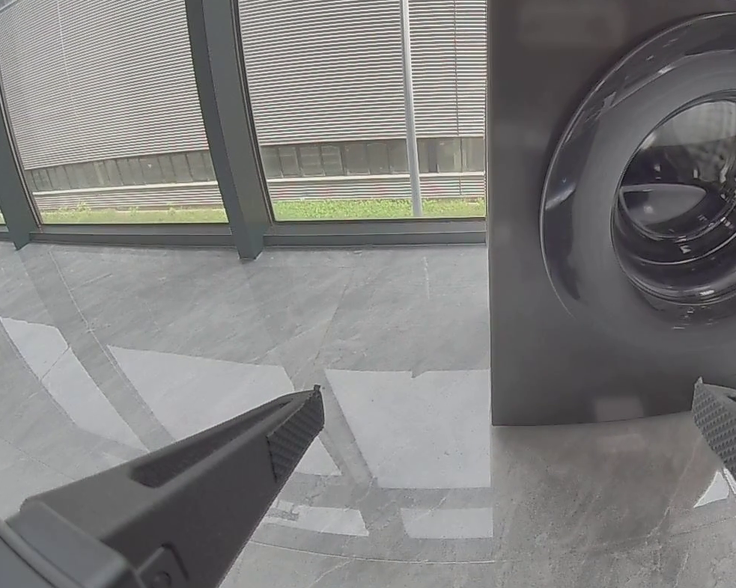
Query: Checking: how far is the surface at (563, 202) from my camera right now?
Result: 39.4 centimetres
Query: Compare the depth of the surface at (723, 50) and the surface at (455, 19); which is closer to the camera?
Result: the surface at (723, 50)
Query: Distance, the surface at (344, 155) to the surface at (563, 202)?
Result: 99.1 centimetres
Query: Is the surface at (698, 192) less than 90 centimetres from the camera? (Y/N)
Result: Y
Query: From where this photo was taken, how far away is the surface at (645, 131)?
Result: 31.9 centimetres
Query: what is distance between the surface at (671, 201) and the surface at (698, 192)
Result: 4.3 centimetres
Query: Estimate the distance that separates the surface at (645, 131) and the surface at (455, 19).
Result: 84.7 centimetres
